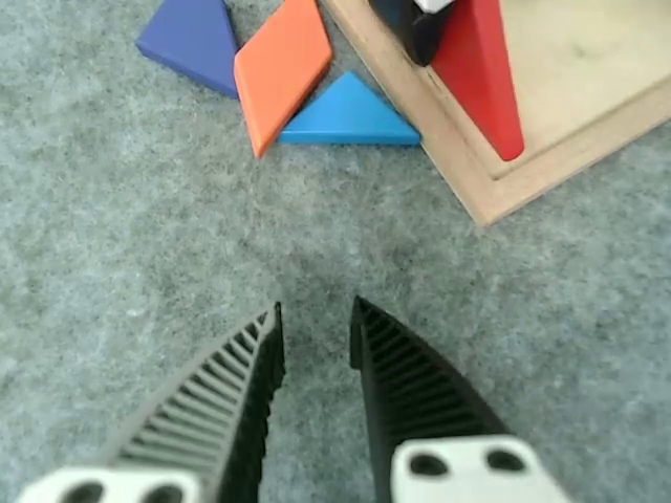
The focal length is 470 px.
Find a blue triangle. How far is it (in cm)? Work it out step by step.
Location: (346, 116)
Opposite edges: (348, 143), (349, 71)
Size in the image = sqrt((349 - 348)^2 + (143 - 71)^2) = 72 px
Actual size ≈ 2.4 cm
Distance = focal length * actual size / size in the image = 470 * 2.4 / 72 = 15.7 cm
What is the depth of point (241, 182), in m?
0.16
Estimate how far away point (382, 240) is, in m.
0.15
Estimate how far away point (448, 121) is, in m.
0.16
